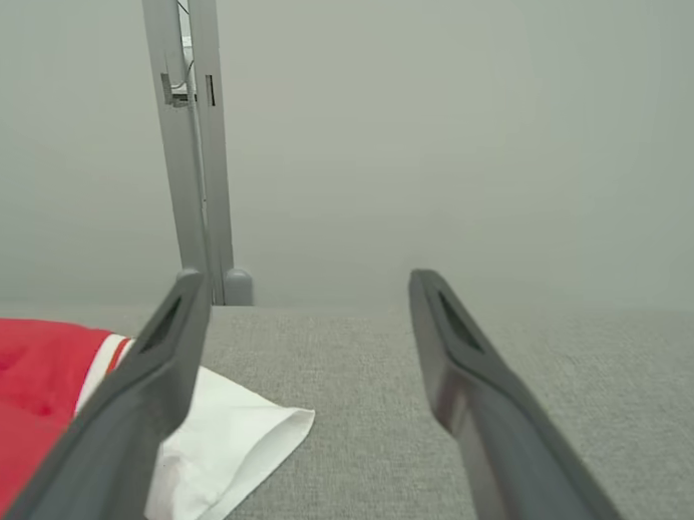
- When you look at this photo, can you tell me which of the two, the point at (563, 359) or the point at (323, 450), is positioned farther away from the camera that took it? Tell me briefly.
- The point at (563, 359) is farther.
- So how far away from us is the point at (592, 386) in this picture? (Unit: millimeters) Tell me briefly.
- About 333mm from the camera.
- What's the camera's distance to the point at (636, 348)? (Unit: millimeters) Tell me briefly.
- The camera is 378mm from the point at (636, 348).
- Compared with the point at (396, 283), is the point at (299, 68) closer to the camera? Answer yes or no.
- yes
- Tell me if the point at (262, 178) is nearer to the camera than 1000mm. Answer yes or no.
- yes
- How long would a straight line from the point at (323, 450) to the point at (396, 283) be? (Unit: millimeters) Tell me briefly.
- Roughly 442mm in a straight line.
